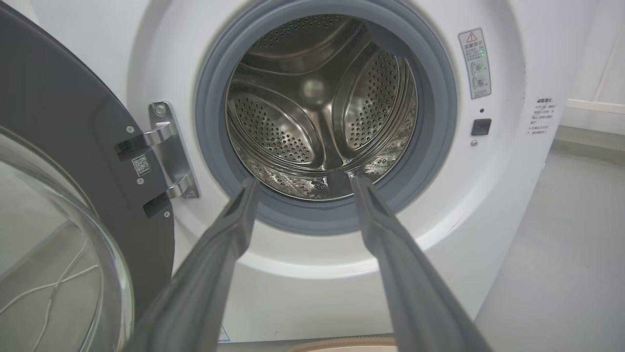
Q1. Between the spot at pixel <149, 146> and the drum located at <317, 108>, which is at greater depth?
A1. the drum located at <317, 108>

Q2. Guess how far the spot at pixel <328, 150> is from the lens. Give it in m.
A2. 0.753m

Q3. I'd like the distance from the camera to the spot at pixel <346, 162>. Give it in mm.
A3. 772mm

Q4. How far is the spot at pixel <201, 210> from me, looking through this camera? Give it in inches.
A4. 14.7in

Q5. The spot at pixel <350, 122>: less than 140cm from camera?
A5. yes

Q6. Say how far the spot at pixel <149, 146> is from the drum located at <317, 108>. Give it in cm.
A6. 48.3cm

